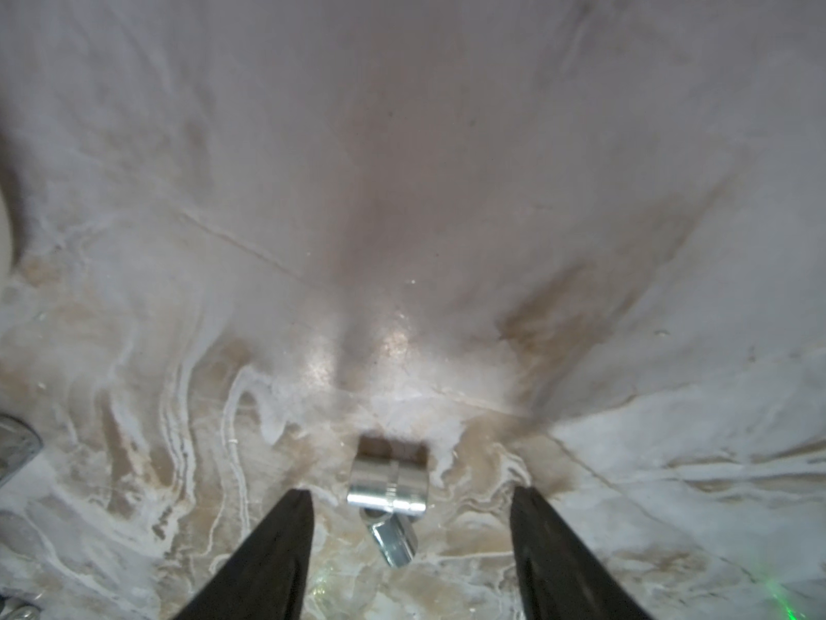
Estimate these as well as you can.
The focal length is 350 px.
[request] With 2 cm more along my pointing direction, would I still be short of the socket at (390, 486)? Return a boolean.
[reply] false
